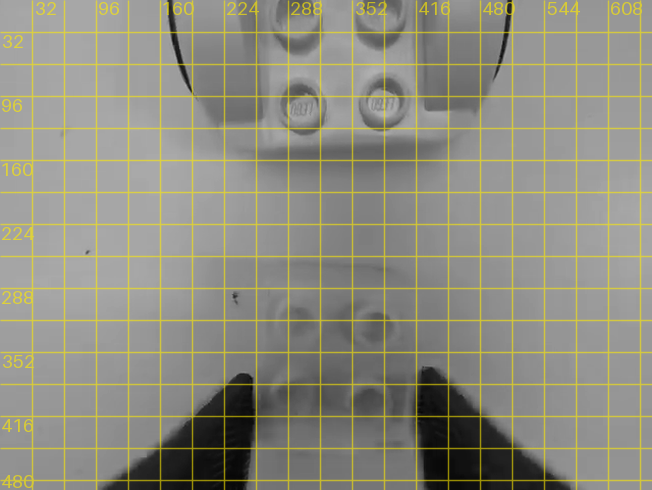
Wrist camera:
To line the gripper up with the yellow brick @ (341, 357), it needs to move 0.1 cm to the right.
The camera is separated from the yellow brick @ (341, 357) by 8.5 cm.
